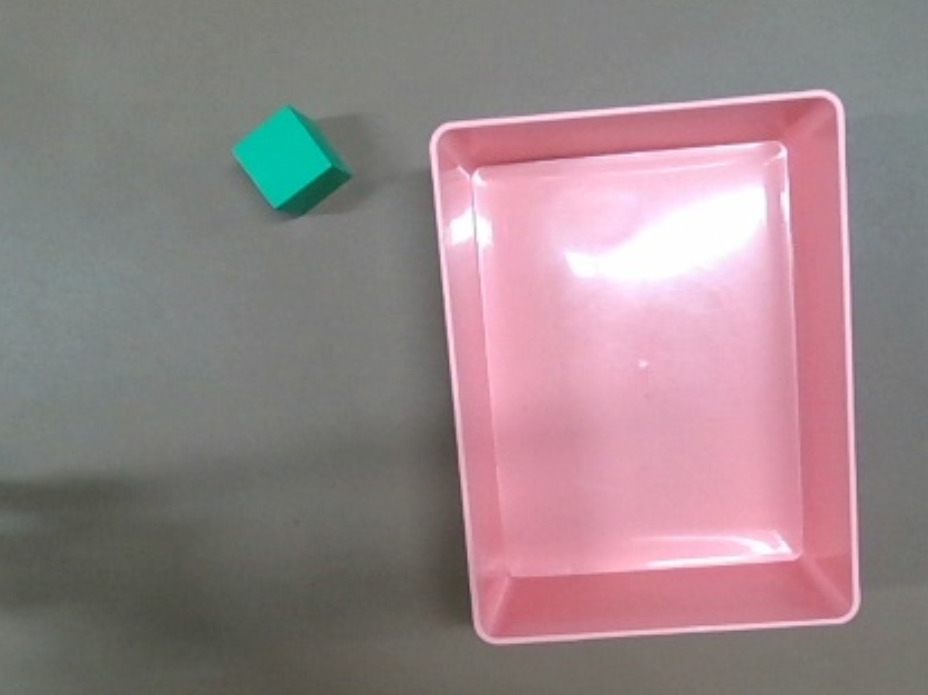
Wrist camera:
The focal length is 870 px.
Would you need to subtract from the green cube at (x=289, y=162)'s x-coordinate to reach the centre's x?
no
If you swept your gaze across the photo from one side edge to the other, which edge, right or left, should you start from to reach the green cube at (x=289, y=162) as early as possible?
left
